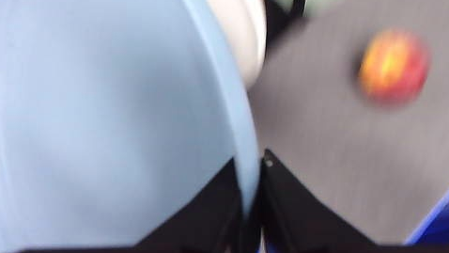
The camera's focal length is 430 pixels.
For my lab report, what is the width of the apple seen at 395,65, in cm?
7.1 cm, roughly.
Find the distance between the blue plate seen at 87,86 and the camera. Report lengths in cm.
Estimated at 18.9 cm.
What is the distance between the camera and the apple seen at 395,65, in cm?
It's roughly 45.9 cm from the lens.
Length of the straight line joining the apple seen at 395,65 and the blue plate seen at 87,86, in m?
My estimate is 0.352 m.
